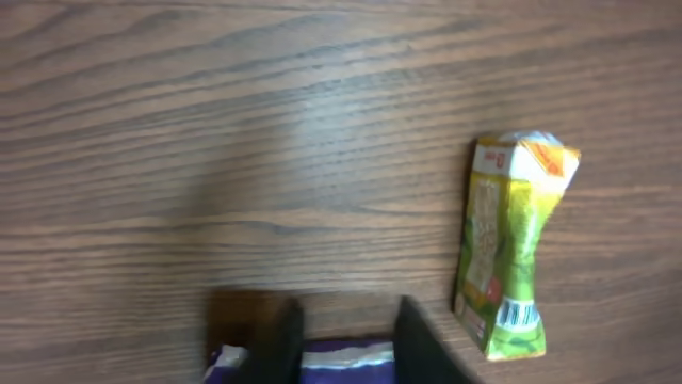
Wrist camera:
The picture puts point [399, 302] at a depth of 24.6 cm.
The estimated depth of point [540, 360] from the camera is 27.7 cm.
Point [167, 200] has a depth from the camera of 20.8 cm.
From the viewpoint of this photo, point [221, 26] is 20.1 cm away.
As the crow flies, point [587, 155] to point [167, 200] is 29.7 cm.
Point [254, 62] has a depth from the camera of 20.7 cm.
